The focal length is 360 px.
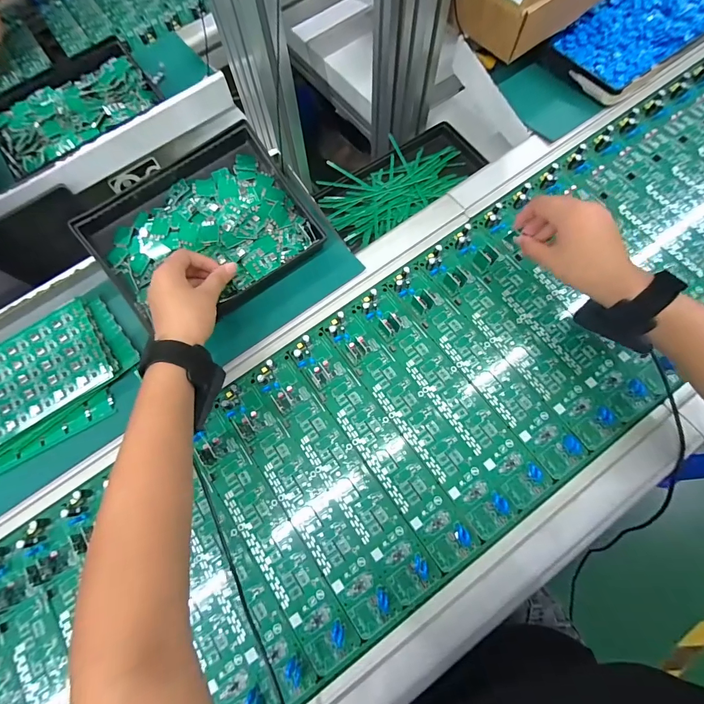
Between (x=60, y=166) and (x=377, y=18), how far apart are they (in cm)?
49.6

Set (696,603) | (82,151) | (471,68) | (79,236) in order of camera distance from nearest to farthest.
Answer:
(79,236)
(82,151)
(471,68)
(696,603)

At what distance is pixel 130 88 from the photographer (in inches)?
20.26

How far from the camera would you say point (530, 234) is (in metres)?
0.414

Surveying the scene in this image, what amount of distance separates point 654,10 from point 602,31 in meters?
0.091

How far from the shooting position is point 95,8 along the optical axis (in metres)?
0.627

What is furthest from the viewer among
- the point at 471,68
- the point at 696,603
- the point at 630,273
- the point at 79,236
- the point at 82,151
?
the point at 696,603

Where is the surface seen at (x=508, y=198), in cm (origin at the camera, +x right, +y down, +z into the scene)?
(19.9, -19.6, 47.2)

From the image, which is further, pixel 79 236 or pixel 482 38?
pixel 482 38

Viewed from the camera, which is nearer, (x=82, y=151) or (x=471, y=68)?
(x=82, y=151)

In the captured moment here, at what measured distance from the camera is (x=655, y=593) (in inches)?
44.96

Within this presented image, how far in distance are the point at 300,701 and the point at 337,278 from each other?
1.365 ft

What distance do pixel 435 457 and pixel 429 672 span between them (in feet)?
0.601

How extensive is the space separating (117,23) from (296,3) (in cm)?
32.6

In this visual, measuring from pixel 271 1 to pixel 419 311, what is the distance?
0.335 m

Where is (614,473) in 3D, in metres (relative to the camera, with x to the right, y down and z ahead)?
(0.252, 0.118, 0.355)

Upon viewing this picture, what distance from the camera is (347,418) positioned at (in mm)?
390

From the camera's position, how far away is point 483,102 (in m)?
0.526

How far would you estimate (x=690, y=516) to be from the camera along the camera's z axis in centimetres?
108.2

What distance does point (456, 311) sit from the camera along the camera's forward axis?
425 mm

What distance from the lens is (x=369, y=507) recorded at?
1.178 ft

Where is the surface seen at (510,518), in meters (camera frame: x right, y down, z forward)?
(0.155, 0.164, 0.356)
